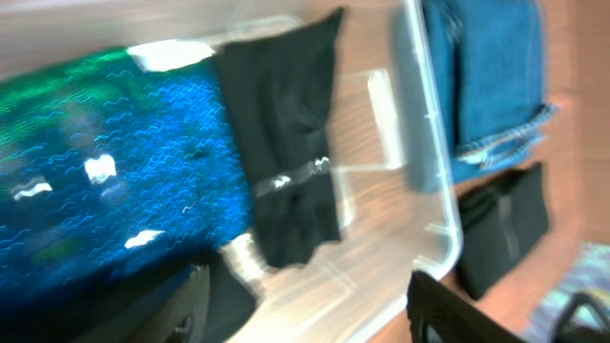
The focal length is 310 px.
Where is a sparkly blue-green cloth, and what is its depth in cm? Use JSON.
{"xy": [126, 189], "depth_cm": 20.5}
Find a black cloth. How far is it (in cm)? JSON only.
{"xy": [502, 210], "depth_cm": 47.7}
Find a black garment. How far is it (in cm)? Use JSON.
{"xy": [276, 70], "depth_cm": 24.5}
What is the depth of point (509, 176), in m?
0.51
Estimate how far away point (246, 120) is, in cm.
25.2
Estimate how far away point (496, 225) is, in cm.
47.2
